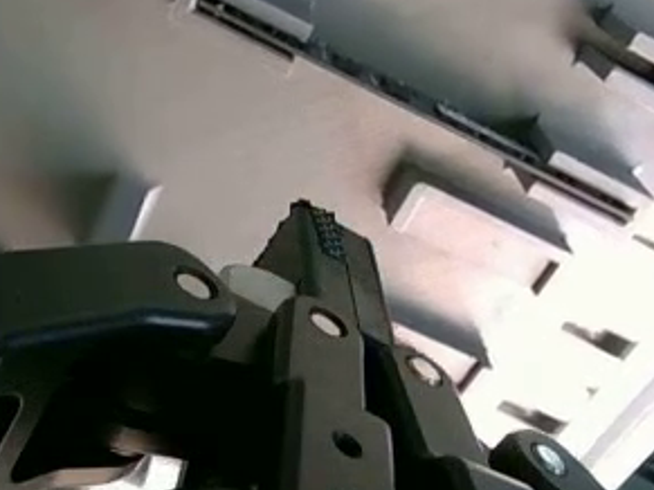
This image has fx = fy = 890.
From the camera, how far is pixel x=580, y=446?
[A] 8 inches
[B] 23 inches
[C] 38 inches
[D] 13 inches
D
Which is the more distant of pixel x=506, y=351 and pixel x=369, y=459?
[A] pixel x=369, y=459
[B] pixel x=506, y=351
B
i need the depth for pixel x=187, y=230
[A] 48 inches
[B] 23 inches
[C] 101 inches
[D] 11 inches
D
